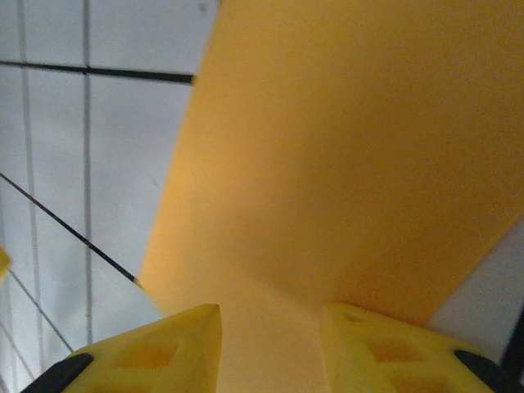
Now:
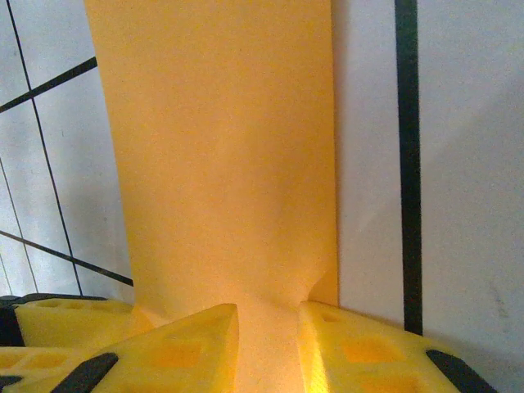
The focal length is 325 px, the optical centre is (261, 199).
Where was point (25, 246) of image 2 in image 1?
[90, 250]
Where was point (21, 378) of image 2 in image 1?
out of view
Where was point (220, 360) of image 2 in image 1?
on the gripper
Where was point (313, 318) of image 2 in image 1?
on the gripper
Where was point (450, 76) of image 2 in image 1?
out of view
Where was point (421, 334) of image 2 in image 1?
on the gripper
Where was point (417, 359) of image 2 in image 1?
on the gripper
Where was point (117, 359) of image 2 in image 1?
on the gripper
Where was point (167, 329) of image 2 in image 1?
on the gripper
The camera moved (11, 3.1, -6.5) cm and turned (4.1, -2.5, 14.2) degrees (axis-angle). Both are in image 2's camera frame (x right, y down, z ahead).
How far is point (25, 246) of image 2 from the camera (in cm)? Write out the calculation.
Match in image 1: (90, 250)
Lens distortion: small
With the camera's turn undone = (90, 250) rotated by (-4.1, 2.5, -14.2) degrees = (125, 311)
Shift in x = 125 - 25 = 100 px
Pixels from centre = 125 - 261 = -136 px
Depth = (focal length * move right - pixels from centre * move ahead) / shift = (325 * 11 - (-136) * (-6.5)) / 100 = (3575 - 884) / 100 = 2691 / 100 = 26.9 cm
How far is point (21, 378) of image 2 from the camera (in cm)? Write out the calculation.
Match in image 1: out of view, so can't triangulate
Estimated depth ≈ 9.3 cm
